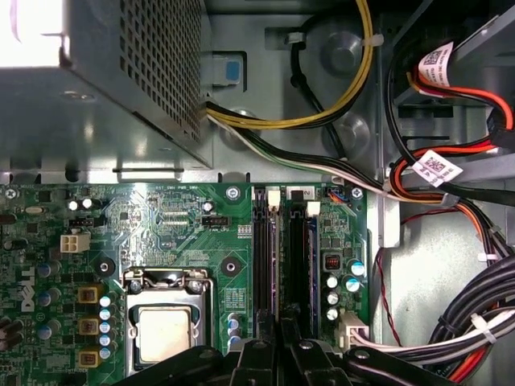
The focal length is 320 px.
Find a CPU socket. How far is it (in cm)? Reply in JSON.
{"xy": [169, 301], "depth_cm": 18.2}
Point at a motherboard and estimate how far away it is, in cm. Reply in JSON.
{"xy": [124, 275], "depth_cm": 18.4}
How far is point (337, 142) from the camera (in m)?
0.20
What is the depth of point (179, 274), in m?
0.18
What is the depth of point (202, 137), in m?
0.16
